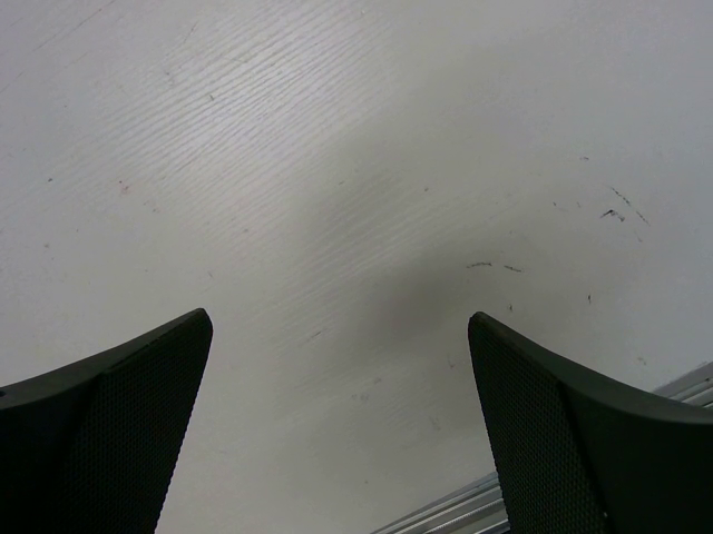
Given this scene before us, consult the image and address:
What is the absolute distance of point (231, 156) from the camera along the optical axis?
261 mm

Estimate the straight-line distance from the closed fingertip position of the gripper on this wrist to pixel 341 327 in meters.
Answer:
0.137

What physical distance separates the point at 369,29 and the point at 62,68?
178mm

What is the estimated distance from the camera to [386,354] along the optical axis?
0.950 ft

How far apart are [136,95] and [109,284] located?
119mm

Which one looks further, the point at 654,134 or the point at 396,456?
the point at 396,456

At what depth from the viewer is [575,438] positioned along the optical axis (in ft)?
0.258

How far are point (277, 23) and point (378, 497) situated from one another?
31.9 cm

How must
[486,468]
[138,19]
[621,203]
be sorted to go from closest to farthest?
1. [138,19]
2. [621,203]
3. [486,468]

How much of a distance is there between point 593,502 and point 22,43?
0.335m

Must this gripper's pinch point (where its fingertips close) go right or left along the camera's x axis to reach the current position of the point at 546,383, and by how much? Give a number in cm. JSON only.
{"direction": "right", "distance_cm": 4.6}

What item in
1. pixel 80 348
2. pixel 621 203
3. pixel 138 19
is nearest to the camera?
pixel 138 19

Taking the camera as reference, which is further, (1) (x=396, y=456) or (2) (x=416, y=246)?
(1) (x=396, y=456)

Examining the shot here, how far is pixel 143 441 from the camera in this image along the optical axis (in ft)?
0.343

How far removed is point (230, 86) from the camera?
0.825ft

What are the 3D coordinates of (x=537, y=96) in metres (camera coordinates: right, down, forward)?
(0.105, -0.103, 0.251)

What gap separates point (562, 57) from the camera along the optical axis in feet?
0.808

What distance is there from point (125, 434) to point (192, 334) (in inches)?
1.64

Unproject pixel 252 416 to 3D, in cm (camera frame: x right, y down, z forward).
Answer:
(-7.2, 9.9, 30.1)

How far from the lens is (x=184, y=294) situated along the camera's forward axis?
28.1cm

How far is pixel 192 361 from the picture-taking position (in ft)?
0.443

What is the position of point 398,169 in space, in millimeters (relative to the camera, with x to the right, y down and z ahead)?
(25, -62, 262)

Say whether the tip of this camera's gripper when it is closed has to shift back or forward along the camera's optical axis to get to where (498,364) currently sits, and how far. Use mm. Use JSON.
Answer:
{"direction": "back", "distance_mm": 29}

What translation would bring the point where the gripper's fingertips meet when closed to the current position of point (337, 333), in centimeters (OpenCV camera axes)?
(-0.7, 2.2, 13.7)

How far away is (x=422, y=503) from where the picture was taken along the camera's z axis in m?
0.317

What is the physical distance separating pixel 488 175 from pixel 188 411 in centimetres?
21.0

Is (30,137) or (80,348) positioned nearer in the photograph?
(30,137)
